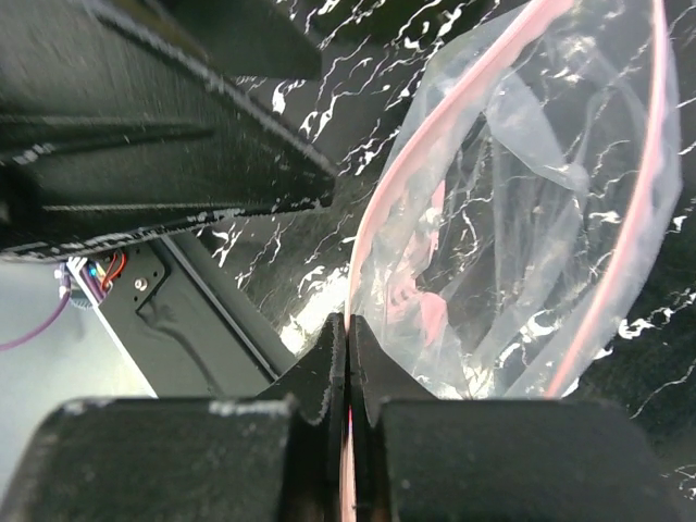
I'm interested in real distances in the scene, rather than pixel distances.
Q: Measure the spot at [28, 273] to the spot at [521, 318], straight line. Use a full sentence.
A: Measured point to point, the spot at [28, 273] and the spot at [521, 318] are 631 millimetres apart.
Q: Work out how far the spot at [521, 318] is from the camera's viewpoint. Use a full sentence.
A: From the look of it, the spot at [521, 318] is 350 millimetres from the camera.
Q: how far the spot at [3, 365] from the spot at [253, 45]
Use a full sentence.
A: The segment joining the spot at [3, 365] and the spot at [253, 45] has a length of 649 millimetres.
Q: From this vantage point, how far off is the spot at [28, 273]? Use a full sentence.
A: From the lens, the spot at [28, 273] is about 582 millimetres away.
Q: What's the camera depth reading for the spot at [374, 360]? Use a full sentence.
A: The distance between the lens and the spot at [374, 360] is 99 millimetres.
